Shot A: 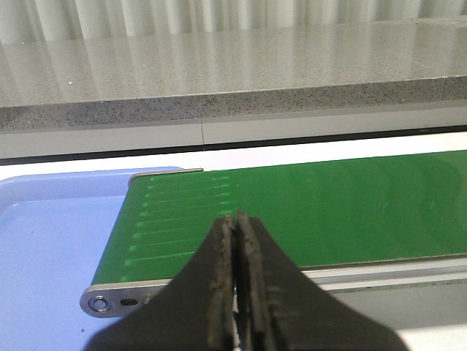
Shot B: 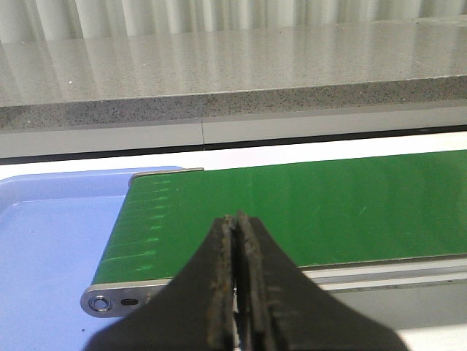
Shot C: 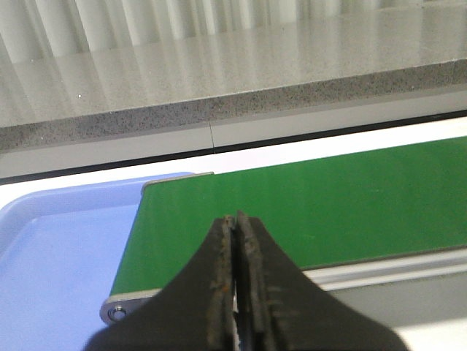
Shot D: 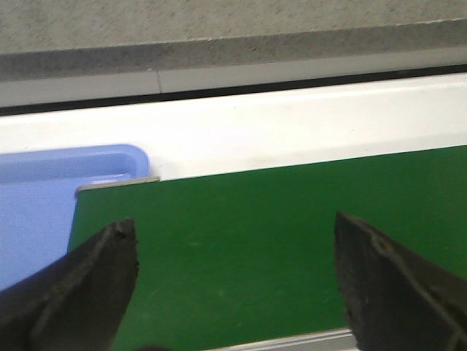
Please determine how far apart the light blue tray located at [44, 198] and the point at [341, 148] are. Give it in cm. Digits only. 35.3
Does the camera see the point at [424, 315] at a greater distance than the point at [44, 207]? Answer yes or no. No
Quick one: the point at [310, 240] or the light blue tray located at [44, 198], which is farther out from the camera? light blue tray located at [44, 198]
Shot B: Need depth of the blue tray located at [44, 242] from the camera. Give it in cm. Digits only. 39.3
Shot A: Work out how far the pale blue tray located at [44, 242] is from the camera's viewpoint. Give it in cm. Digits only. 39.4
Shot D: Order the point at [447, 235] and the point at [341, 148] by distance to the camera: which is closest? point at [447, 235]
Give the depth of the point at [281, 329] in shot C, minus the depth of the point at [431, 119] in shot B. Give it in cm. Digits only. -52.1
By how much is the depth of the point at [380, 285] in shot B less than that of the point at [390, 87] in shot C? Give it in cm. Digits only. 29.2
